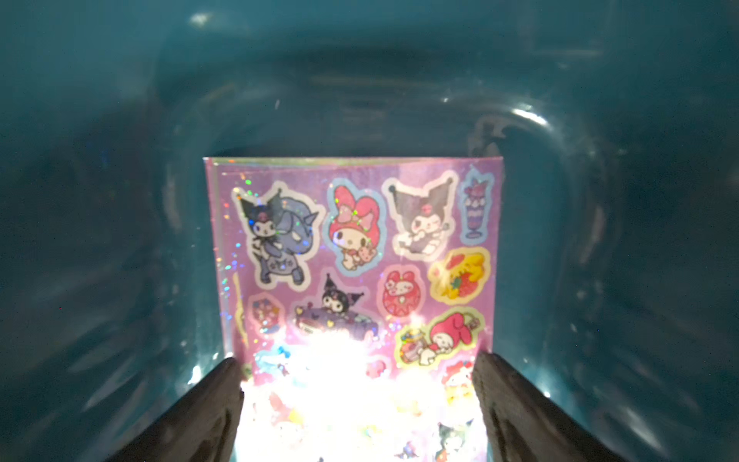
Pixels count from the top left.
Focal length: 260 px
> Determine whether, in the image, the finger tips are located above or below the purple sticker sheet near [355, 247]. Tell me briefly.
In the image, the finger tips are below the purple sticker sheet near [355, 247].
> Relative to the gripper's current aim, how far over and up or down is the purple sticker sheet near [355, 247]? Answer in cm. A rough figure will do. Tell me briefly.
About 0cm left and 5cm up.
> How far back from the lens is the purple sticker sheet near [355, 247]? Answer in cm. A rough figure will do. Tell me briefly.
Roughly 8cm.
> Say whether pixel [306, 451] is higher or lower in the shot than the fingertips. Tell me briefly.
Pixel [306, 451] is lower in the shot.
